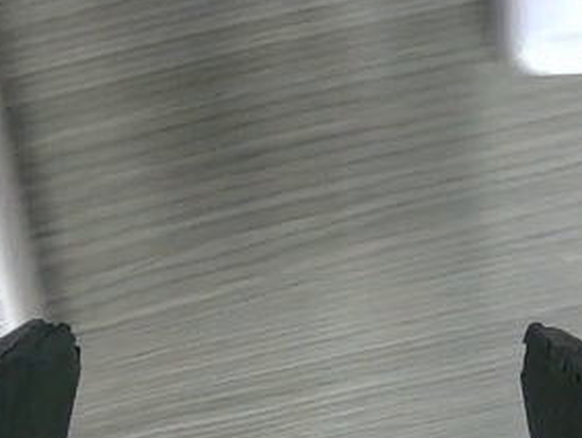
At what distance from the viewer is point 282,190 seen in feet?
0.692

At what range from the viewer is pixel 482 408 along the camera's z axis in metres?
0.232

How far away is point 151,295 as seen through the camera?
217mm

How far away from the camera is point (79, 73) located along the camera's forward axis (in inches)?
7.88

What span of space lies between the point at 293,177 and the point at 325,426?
0.244 feet

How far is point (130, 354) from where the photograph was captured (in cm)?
22.2

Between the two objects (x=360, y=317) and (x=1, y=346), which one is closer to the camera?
(x=1, y=346)

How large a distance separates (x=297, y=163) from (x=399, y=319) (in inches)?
2.08

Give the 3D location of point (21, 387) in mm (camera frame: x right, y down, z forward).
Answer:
(-40, 25, 121)

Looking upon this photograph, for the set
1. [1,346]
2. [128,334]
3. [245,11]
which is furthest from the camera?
[128,334]

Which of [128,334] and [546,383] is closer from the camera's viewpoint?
[546,383]

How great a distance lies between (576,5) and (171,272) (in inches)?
4.72

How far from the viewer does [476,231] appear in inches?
8.54

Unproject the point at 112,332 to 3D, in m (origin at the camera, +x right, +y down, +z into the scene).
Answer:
(-0.048, 0.031, 0.220)

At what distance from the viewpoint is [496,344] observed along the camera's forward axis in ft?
0.744

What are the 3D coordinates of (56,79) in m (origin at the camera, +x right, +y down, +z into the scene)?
(-0.057, -0.034, 0.200)

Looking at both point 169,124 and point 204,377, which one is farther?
point 204,377

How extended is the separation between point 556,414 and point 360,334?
9.8cm

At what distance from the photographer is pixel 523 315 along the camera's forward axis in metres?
0.225

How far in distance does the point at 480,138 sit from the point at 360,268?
4.7cm

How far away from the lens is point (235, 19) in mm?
198

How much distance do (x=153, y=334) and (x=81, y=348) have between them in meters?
0.020

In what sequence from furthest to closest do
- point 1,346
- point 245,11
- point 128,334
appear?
point 128,334 → point 245,11 → point 1,346
